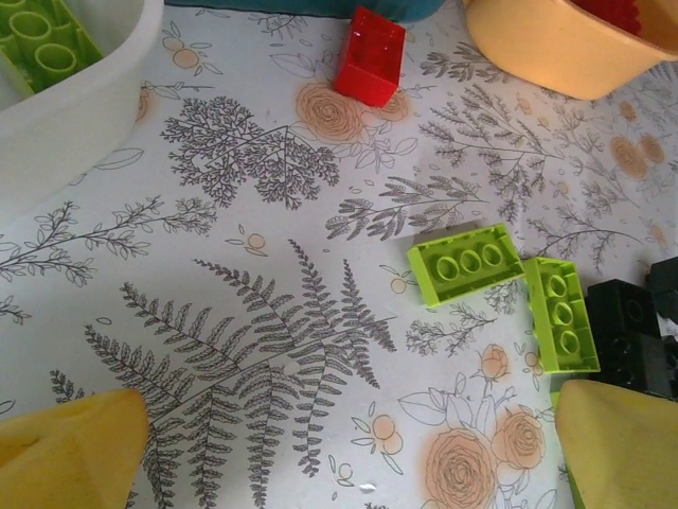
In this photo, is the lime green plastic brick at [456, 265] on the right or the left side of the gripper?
right
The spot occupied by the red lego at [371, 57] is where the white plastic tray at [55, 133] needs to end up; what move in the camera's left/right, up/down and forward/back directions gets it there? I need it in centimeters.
10.0 centimeters right; 7.2 centimeters up; 10.5 centimeters forward
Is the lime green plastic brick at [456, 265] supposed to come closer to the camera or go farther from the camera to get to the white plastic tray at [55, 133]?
closer
